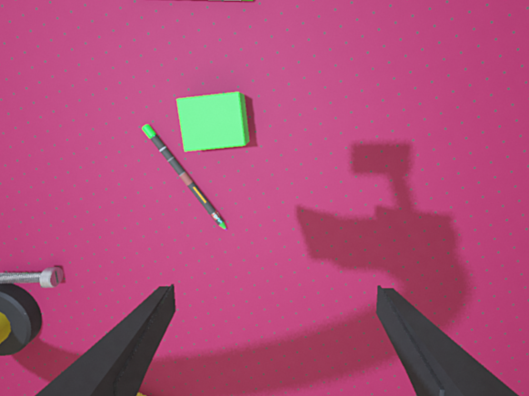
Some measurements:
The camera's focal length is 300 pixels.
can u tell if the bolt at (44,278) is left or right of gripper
Should be left.

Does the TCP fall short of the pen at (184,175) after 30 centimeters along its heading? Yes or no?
no

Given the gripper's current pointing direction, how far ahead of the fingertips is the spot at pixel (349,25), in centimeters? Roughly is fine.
22 centimeters or so.

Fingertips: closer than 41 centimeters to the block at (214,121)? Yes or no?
yes

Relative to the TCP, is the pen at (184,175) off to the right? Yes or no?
no

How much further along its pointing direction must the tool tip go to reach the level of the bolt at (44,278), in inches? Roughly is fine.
About 8 inches along the axis.

